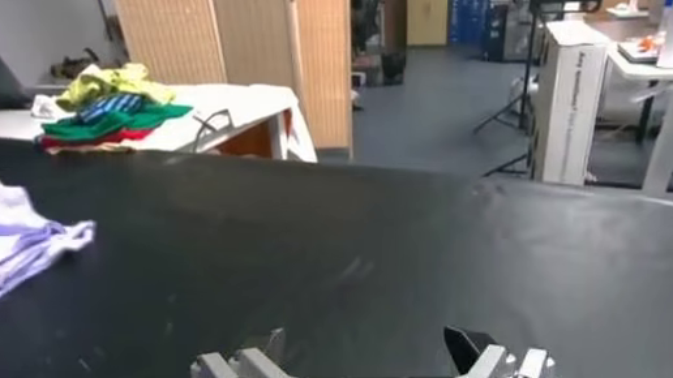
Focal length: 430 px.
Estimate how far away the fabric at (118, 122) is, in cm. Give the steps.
Real size ≈ 31.5 cm
Edge pixels: (48, 135), (190, 109)
Apparent size = √((190 − 48)² + (135 − 109)²) = 144 px
Distance from the camera = focal length × real size / apparent size = 430 × 31.5 / 144 = 94.1 cm
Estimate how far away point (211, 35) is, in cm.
233.0
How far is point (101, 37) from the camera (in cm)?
377.9
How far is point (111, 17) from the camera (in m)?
3.802
